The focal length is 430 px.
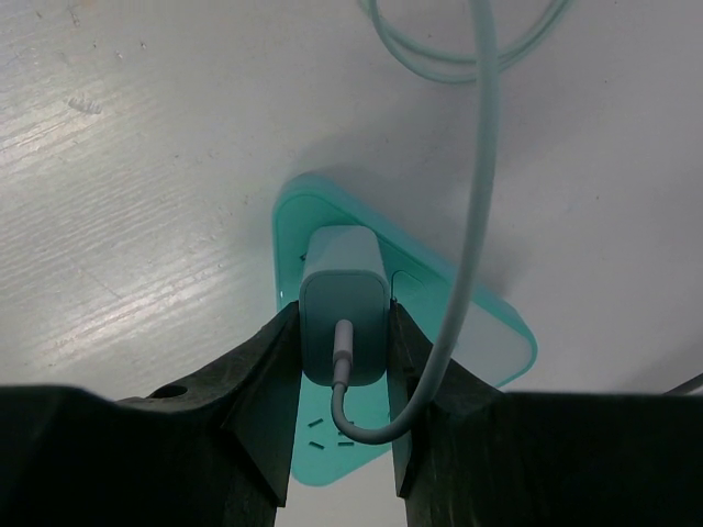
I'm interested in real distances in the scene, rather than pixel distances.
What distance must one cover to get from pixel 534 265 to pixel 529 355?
0.06m

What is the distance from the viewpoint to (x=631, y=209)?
242mm

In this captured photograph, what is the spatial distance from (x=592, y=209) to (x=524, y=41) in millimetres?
98

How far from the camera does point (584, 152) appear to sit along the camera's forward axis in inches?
8.75

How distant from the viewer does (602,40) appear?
203 mm

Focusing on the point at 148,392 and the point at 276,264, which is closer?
the point at 276,264

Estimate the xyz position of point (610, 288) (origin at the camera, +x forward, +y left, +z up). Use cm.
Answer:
(25.9, -15.1, -1.6)

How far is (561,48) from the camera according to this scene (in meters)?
0.20

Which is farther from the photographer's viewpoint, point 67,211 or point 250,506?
point 67,211

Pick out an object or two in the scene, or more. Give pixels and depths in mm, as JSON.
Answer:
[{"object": "teal strip", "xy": [494, 331], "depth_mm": 204}, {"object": "teal adapter", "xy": [343, 286], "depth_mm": 128}]

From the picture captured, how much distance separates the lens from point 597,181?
23.0 cm

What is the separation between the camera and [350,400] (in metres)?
0.20

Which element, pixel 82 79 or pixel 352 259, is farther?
pixel 82 79

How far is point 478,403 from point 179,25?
169 mm

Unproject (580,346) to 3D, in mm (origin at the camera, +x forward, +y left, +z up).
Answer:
(270, -139, -54)

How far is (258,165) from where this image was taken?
18.5cm

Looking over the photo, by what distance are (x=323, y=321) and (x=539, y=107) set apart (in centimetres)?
15.5

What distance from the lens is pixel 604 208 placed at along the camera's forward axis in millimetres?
237
